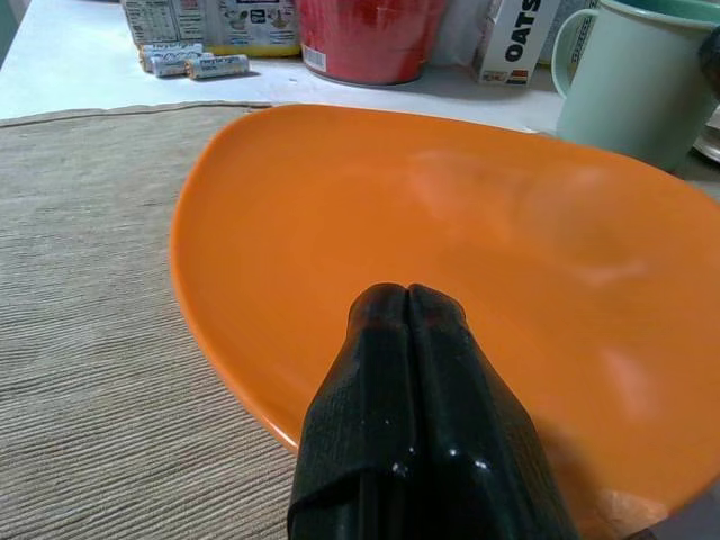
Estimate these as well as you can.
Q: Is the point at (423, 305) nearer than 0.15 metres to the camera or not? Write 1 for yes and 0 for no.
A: 1
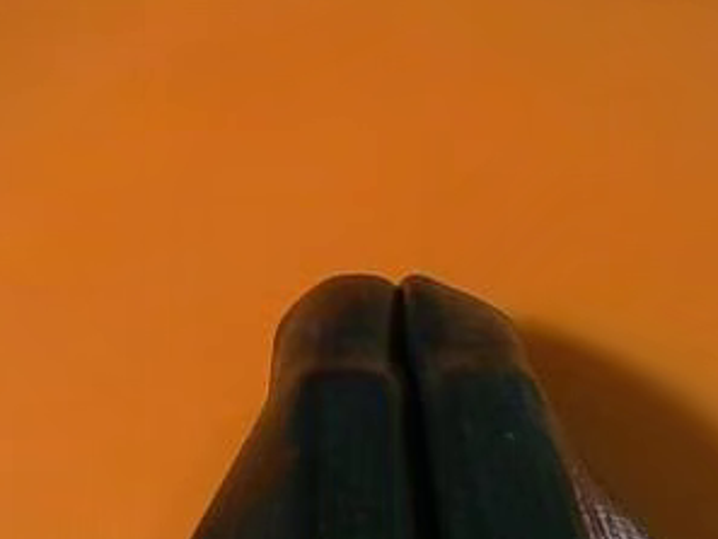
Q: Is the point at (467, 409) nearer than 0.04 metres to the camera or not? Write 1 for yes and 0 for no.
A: 0
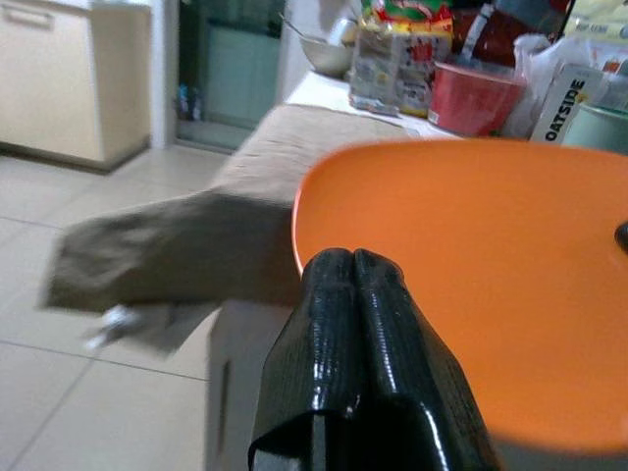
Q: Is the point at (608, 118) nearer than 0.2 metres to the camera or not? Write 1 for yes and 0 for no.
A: 0
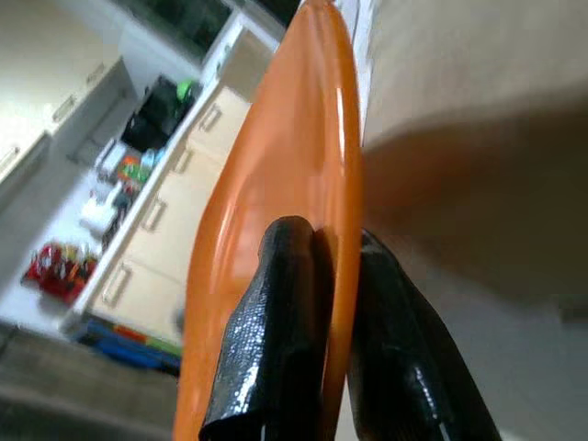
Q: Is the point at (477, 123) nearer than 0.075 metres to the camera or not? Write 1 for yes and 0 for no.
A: 0
